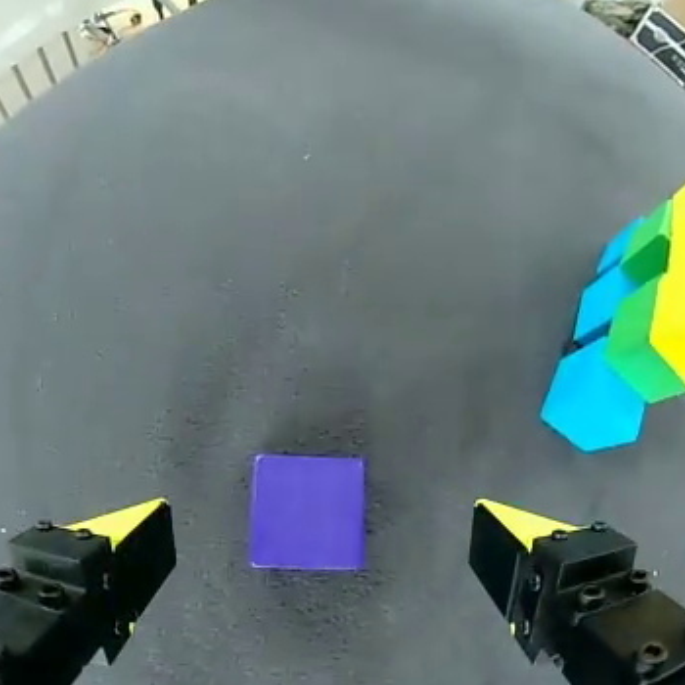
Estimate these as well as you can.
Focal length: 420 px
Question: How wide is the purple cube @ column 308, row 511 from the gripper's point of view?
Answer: The width across the purple cube @ column 308, row 511 works out to 2.8 cm.

